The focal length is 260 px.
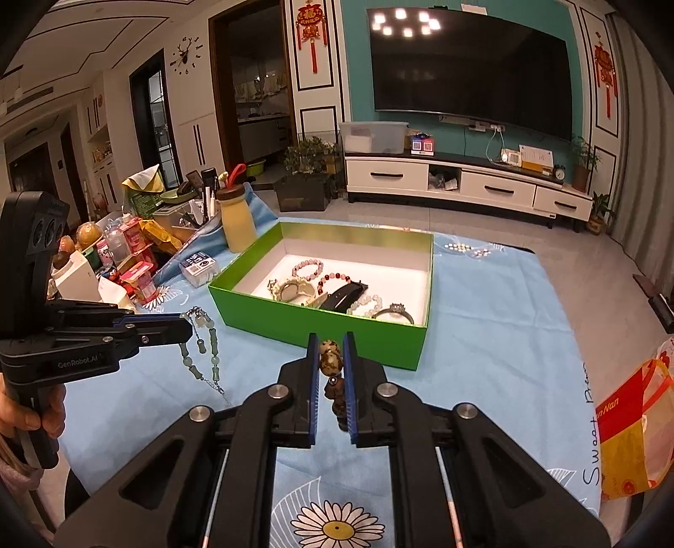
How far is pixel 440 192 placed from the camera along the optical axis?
1669 millimetres

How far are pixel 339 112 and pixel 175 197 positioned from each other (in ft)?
5.678

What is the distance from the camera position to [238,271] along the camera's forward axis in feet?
1.223

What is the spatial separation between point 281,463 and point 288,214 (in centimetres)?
181.3

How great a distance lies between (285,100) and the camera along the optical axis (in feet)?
10.887

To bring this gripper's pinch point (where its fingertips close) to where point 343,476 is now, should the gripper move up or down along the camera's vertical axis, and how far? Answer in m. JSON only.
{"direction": "down", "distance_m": 0.144}

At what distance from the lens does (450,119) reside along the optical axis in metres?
1.582

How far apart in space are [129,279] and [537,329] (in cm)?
68.3

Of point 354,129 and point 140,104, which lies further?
point 140,104

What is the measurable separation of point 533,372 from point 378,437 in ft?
0.981

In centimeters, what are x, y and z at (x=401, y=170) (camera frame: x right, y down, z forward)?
(48.0, -72.6, 166.7)

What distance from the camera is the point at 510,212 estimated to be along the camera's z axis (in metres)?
1.576

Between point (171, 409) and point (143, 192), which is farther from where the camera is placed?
point (143, 192)

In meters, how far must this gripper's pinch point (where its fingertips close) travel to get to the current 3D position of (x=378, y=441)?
0.068

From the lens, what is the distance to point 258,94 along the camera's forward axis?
3302 mm

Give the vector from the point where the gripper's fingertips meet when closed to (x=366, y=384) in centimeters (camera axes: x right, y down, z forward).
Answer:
(1.0, 0.1, -4.8)

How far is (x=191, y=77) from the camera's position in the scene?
190.3 cm

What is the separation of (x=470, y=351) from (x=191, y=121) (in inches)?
125.98

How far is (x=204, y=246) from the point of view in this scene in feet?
1.648

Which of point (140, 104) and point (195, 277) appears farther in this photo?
point (140, 104)

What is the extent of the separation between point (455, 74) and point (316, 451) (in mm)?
2173

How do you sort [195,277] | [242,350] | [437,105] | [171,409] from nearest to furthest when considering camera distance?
[171,409]
[242,350]
[195,277]
[437,105]

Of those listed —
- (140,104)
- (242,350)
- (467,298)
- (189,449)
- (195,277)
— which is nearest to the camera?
(189,449)

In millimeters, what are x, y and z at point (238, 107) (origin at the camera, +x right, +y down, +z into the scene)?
(-1413, -2498, 3104)

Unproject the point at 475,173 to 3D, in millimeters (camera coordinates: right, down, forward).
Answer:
(980, -697, 1492)

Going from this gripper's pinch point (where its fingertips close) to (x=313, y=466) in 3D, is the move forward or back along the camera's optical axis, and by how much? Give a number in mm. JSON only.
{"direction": "forward", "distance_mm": 61}

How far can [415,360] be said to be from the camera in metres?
0.259
